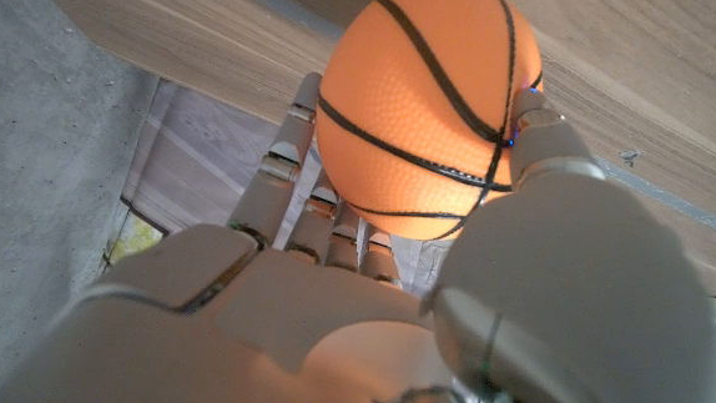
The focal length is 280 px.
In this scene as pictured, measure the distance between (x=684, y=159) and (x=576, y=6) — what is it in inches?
8.34

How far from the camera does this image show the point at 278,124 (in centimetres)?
47.2

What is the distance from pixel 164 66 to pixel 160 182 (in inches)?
6.17

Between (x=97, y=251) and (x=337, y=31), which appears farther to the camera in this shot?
(x=97, y=251)

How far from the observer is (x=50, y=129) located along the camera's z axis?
40.0 centimetres

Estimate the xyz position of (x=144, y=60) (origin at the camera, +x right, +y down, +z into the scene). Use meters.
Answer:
(-0.305, -0.187, 0.413)

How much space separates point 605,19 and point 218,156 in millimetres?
481

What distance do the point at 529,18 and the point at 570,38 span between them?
0.033 meters

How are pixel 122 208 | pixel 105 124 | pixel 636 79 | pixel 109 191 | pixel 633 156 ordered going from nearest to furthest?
pixel 636 79 < pixel 633 156 < pixel 122 208 < pixel 105 124 < pixel 109 191

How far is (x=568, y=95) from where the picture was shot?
0.758ft

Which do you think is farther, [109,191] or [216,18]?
[109,191]

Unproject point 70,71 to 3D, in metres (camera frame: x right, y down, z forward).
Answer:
(-0.391, -0.163, 0.398)

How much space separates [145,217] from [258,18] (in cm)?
33.6

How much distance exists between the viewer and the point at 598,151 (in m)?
0.284

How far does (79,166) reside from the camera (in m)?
0.469

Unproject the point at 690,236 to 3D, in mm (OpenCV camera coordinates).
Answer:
(494, 48, 388)

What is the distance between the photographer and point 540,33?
19.0 centimetres

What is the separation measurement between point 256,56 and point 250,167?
191 millimetres

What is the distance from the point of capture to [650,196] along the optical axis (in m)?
0.327

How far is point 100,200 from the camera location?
0.543 meters

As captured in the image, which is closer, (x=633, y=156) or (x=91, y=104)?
(x=633, y=156)

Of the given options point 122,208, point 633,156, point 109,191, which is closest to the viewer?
point 633,156

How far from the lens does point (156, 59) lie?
39.8 centimetres
